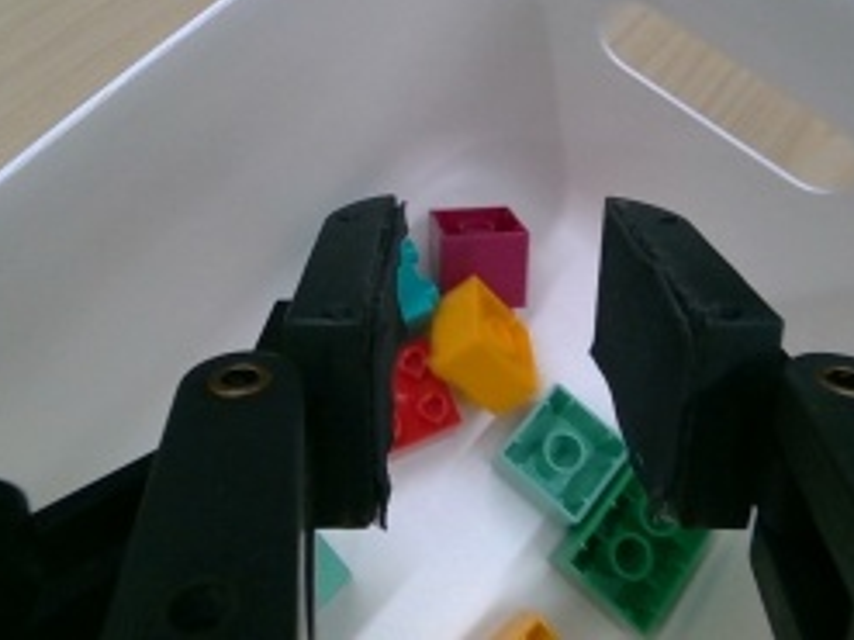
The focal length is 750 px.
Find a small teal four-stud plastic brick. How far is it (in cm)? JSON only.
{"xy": [565, 458], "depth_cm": 24.1}
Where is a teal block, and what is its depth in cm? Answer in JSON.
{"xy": [333, 576], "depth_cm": 20.8}
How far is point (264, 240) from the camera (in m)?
0.23
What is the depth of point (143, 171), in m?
0.16
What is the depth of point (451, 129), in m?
0.28
